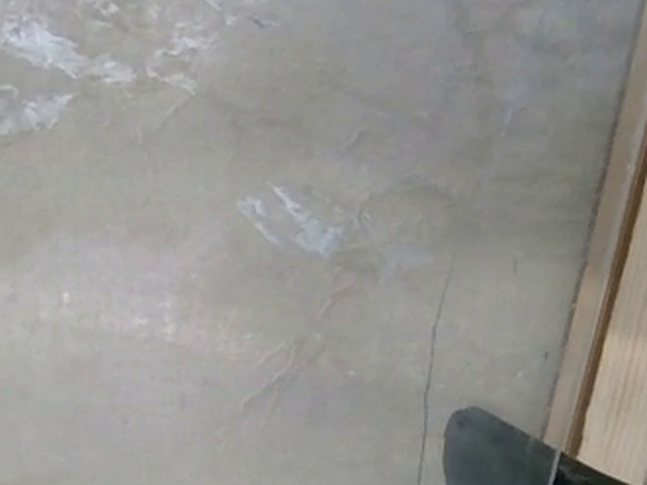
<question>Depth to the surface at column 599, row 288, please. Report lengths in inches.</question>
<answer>7.5 in</answer>
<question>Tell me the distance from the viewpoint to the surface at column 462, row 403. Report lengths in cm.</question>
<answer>20.6 cm</answer>
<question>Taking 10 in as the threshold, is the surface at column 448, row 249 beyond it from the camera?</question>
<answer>no</answer>
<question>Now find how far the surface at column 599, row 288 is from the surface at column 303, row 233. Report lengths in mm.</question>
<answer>65 mm</answer>
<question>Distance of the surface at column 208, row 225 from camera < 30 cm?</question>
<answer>yes</answer>
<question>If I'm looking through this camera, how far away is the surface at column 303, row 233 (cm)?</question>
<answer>19.9 cm</answer>
